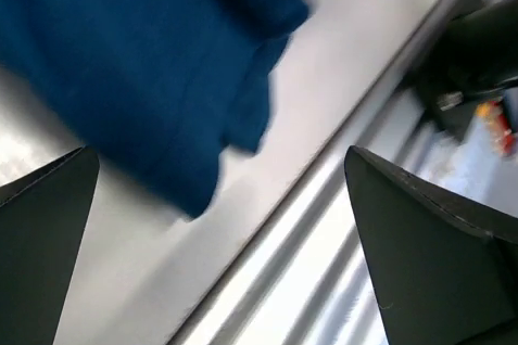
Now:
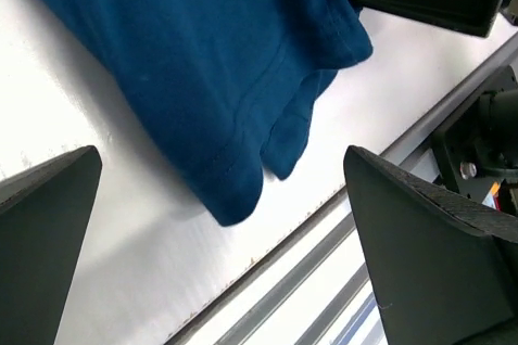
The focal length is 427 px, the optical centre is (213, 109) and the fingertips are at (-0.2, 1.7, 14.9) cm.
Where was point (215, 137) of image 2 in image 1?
[162, 132]
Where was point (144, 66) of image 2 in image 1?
[70, 80]
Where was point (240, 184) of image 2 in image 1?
[195, 176]
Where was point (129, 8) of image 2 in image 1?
[41, 24]
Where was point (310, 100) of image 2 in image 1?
[265, 71]
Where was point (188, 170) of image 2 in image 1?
[139, 172]
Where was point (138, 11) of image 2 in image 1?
[51, 26]
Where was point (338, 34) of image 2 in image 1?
[267, 2]
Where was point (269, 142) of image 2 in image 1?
[231, 123]
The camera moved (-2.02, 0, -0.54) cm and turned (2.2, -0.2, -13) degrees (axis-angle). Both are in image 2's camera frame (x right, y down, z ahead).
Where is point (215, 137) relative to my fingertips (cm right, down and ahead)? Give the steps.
In image 1: (162, 132)
Lens distortion: small
Without the rotation = (162, 132) rotated by (-2.2, 0.2, 13) degrees = (158, 136)
Shift in x = 158 - 215 = -57 px
Pixels from centre = 158 - 213 = -55 px
Depth = (focal length × move right - pixels from centre × move ahead) / shift = (427 × (-2.02) - (-55) × (-0.54)) / (-57) = (-862.54 - 29.7) / (-57) = -892.24 / (-57) = 15.7 cm
Right of the camera = (x - centre x) × depth / focal length = (215 - 213) × 15.7 / 427 = 0.1 cm
Down from the camera = (y - centre y) × depth / focal length = (137 - 109) × 15.7 / 427 = 1.0 cm
Offset = (right, down, depth) - fingertips = (0.1, 1.0, 15.7) - (-0.2, 1.7, 14.9) = (0.3, -0.7, 0.8) cm
If I closed now, would that point be between the fingertips? maybe
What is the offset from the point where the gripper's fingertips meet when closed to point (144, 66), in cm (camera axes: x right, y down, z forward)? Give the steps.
In image 1: (70, 80)
Lens distortion: small
Without the rotation = (70, 80) rotated by (-2.2, 0.2, 13) degrees = (80, 65)
Shift in x = 80 - 144 = -64 px
Pixels from centre = 80 - 213 = -133 px
Depth = (focal length × move right - pixels from centre × move ahead) / shift = (427 × (-2.02) - (-133) × (-0.54)) / (-64) = (-862.54 - 71.82) / (-64) = -934.36 / (-64) = 14.6 cm
Right of the camera = (x - centre x) × depth / focal length = (144 - 213) × 14.6 / 427 = -2.4 cm
Down from the camera = (y - centre y) × depth / focal length = (66 - 109) × 14.6 / 427 = -1.5 cm
Offset = (right, down, depth) - fingertips = (-2.4, -1.5, 14.6) - (-0.2, 1.7, 14.9) = (-2.2, -3.2, -0.3) cm
If I closed now, would that point be between the fingertips? no
